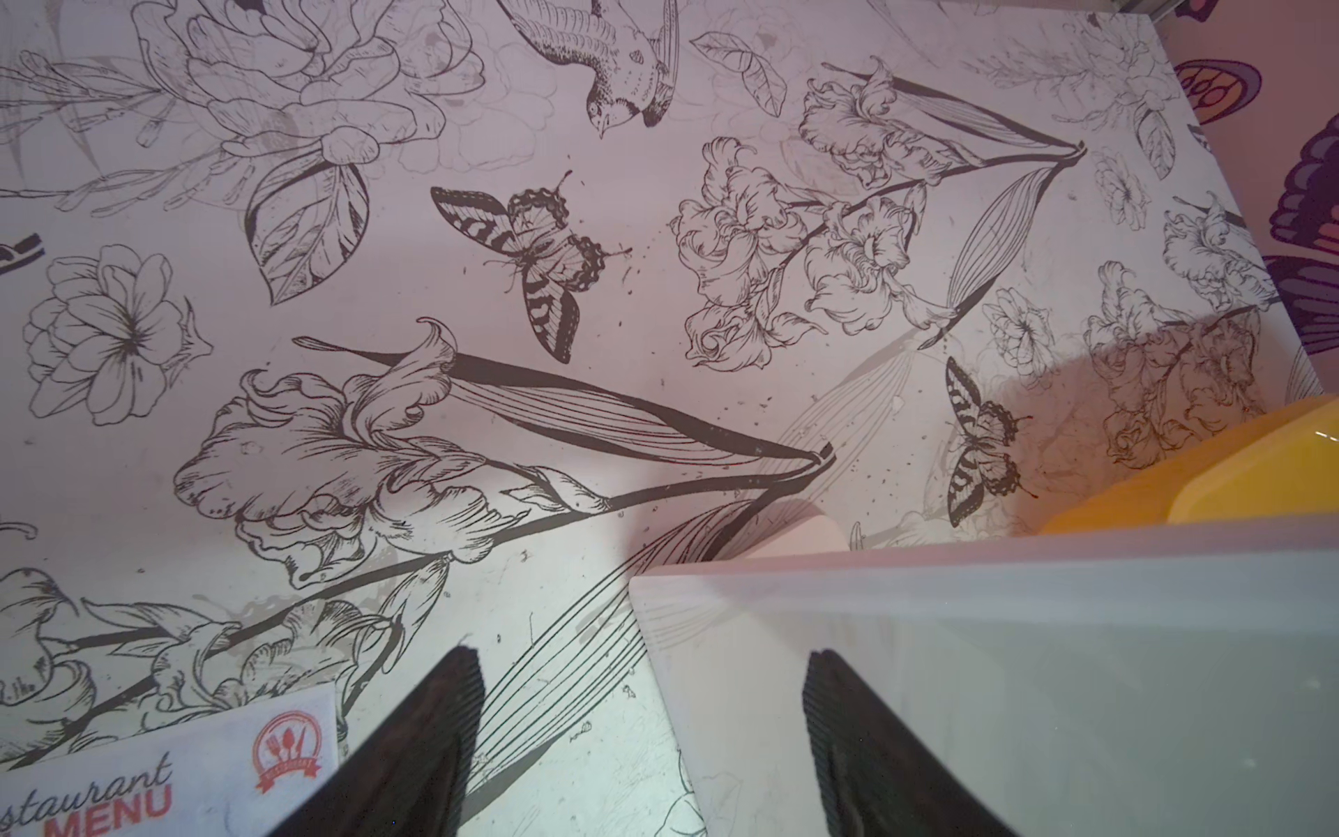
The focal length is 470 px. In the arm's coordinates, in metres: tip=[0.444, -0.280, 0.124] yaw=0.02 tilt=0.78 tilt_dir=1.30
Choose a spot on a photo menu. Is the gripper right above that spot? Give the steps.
Photo menu: at (146, 790)
Where the gripper would land: (578, 612)
Gap right in the image ≈ -0.138 m
Gap up in the image ≈ -0.047 m
Image right, in the arm's axes = (cos(yaw), sin(yaw)) = (cos(0.02), sin(0.02)) = (1.000, 0.020)
Image up, in the arm's axes = (-sin(yaw), cos(yaw)) = (-0.020, 1.000)
Move = gap right × image right + gap up × image up = -0.138 × (1.000, 0.020) + (-0.047) × (-0.020, 1.000) = (-0.137, -0.050) m
Goal = tip + move = (0.444, -0.280) + (-0.137, -0.050) = (0.307, -0.330) m
Length of the move = √((-0.137)² + (-0.050)²) = 0.146 m
Lined up (within 0.02 m)? 0.146 ≥ 0.02, so no
